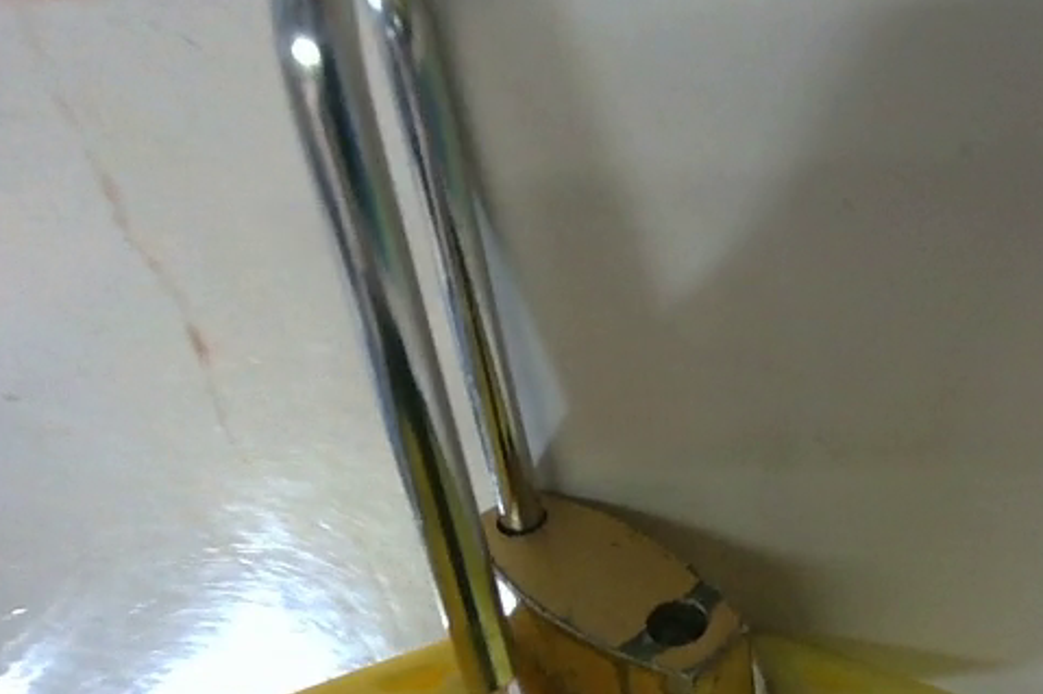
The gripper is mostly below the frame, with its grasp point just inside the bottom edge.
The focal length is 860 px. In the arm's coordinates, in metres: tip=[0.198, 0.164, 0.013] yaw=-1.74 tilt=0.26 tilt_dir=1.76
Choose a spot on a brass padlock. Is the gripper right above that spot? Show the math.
Brass padlock: pixel (628, 653)
Spot straight below the gripper: (628, 677)
Offset right in the image ~ 0.003 m
Offset up in the image ~ 0.019 m
Image right, in the arm's axes = (cos(yaw), sin(yaw)) = (cos(-1.74), sin(-1.74)) = (-0.168, -0.986)
Image up, in the arm's axes = (-sin(yaw), cos(yaw)) = (0.986, -0.168)
Move = offset right * image right + offset up * image up = 0.003 * (-0.168, -0.986) + 0.019 * (0.986, -0.168) = (0.018, -0.006) m
Target = tip + move = (0.198, 0.164) + (0.018, -0.006) = (0.216, 0.158) m
Length of the move = sqrt(0.018**2 + (-0.006)**2) = 0.019 m
Lined up (within 0.02 m)? 0.019 < 0.02, so yes
